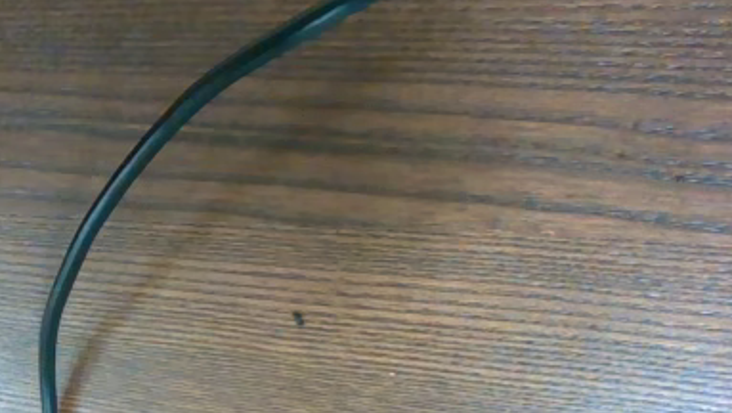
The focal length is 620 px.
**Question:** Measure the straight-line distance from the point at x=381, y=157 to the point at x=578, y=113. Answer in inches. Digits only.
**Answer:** 1.8

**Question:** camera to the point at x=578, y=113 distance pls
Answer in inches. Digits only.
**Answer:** 6.1

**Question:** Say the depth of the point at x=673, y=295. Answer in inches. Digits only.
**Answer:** 6.1

